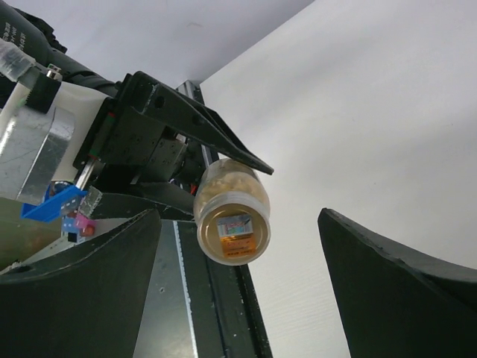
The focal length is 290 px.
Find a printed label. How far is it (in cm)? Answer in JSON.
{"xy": [235, 229], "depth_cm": 16.0}
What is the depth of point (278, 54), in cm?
70.2
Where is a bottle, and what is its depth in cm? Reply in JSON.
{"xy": [232, 201], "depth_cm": 15.7}
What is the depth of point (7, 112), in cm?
12.0
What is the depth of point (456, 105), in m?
0.459
